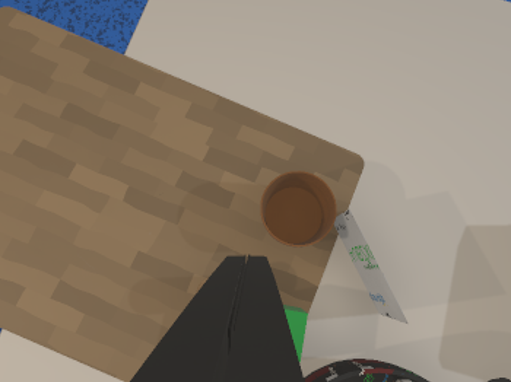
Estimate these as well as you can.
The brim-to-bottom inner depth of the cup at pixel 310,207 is 3.8 cm.
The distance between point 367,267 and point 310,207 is 7.3 cm.
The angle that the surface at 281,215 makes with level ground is 0 deg.
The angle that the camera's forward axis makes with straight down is 12 deg.
